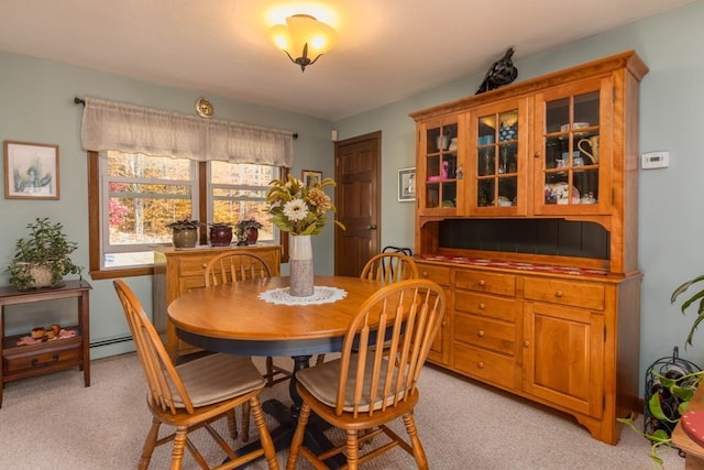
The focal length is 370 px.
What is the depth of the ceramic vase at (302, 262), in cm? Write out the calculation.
Edges: (301, 235), (302, 297)
True size ≈ 31.9 cm
Size in the image = √((302 - 301)² + (297 - 235)²) = 62 px
Distance = focal length · true size / size in the image = 370 · 31.9 / 62 = 190.4 cm
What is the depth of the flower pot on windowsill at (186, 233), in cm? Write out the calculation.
Edges: (167, 225), (199, 225)
True size ≈ 28.2 cm
Size in the image = 199 - 167 = 32 px
Distance = focal length · true size / size in the image = 370 · 28.2 / 32 = 326.1 cm
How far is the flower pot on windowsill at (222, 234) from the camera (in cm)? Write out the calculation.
Edges: (220, 222), (220, 246)
True size ≈ 22.1 cm
Size in the image = 246 - 222 = 24 px
Distance = focal length · true size / size in the image = 370 · 22.1 / 24 = 340.7 cm
